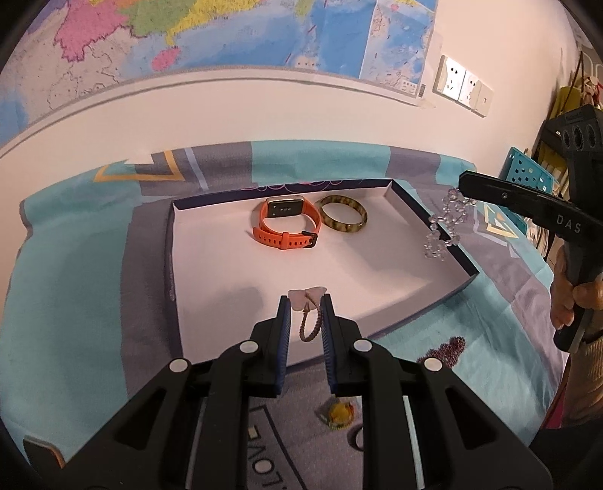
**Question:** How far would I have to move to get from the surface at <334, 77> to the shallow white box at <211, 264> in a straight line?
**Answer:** about 30.4 cm

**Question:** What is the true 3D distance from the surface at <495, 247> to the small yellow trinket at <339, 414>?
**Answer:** about 37.0 cm

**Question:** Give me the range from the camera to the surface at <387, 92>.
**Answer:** about 31.7 cm

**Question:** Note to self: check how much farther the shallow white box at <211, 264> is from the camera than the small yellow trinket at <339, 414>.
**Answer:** about 7.8 cm

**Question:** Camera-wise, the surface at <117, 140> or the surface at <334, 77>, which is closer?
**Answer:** the surface at <117, 140>

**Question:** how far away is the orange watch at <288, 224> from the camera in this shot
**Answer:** about 25.6 cm

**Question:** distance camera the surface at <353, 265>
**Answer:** about 23.1 cm

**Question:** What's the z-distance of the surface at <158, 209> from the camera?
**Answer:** about 24.1 cm

